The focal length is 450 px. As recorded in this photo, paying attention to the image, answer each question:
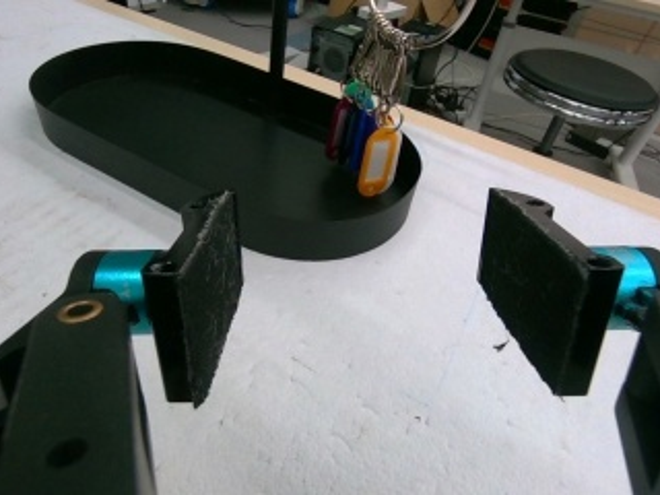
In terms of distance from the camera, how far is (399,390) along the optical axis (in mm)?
202

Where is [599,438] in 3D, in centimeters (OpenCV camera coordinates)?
(11.9, 8.4, 19.8)

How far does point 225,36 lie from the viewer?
7.493 feet

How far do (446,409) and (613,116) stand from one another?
89.9 centimetres

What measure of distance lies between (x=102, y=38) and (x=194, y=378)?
49.4 cm

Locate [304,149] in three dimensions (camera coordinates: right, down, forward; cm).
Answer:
(-2.0, -7.5, 34.2)

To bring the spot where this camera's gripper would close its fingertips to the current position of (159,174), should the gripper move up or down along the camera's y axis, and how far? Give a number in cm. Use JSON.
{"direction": "up", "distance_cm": 5.1}

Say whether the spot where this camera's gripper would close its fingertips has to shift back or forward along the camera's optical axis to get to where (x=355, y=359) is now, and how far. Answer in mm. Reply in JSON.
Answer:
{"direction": "forward", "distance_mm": 99}

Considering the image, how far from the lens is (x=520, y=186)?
13.72 inches

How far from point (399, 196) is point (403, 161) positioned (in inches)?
1.20

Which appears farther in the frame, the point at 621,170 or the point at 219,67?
the point at 621,170

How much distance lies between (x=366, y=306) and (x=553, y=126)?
3.277 ft

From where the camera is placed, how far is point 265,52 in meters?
2.177

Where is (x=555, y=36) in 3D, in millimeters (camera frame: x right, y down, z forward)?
(769, -720, 1523)

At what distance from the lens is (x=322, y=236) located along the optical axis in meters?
0.243

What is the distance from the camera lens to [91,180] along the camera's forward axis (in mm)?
283

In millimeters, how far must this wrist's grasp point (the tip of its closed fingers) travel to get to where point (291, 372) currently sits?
104

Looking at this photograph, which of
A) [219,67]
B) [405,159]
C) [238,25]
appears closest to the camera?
[405,159]

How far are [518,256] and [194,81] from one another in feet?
1.233

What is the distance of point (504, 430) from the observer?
19.4 cm

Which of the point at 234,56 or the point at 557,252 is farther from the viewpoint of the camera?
the point at 234,56

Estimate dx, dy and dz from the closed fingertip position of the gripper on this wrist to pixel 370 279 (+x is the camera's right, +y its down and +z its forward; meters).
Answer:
(0.015, 0.009, 0.139)

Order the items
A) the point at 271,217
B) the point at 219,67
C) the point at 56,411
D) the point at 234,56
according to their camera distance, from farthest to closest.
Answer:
1. the point at 234,56
2. the point at 219,67
3. the point at 271,217
4. the point at 56,411

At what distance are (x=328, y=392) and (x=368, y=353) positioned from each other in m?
0.029

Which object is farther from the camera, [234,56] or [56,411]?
[234,56]

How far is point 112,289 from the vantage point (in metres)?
0.084

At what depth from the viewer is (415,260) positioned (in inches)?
10.58
